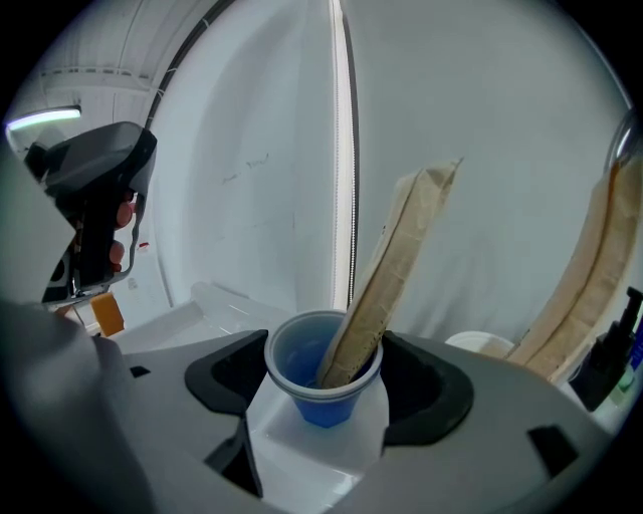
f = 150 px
**Question:** So how far away from us is the point at <326, 234> in this picture?
A: 38.5 centimetres
B: 23.8 centimetres
**Answer:** B: 23.8 centimetres

**Question:** So how far away from us is the point at <375, 155> in this picture?
A: 11.9 centimetres
B: 24.7 centimetres
C: 17.2 centimetres
**Answer:** B: 24.7 centimetres

**Question:** So how far away from us is the point at <365, 134> in this picture?
A: 24.5 centimetres
B: 16.0 centimetres
C: 37.4 centimetres
D: 57.3 centimetres
**Answer:** A: 24.5 centimetres

**Question:** So how far away from us is the point at <248, 243> in this picture?
A: 20.1 centimetres
B: 9.3 centimetres
**Answer:** A: 20.1 centimetres

